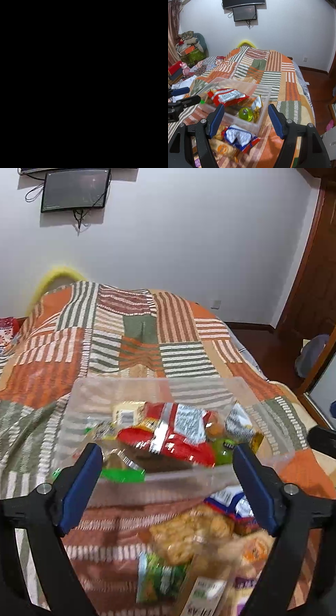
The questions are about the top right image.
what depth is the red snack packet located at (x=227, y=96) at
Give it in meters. 0.228 meters.
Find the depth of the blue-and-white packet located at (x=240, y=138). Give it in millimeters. 156 millimeters.
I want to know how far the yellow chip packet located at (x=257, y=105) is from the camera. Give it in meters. 0.235 meters.
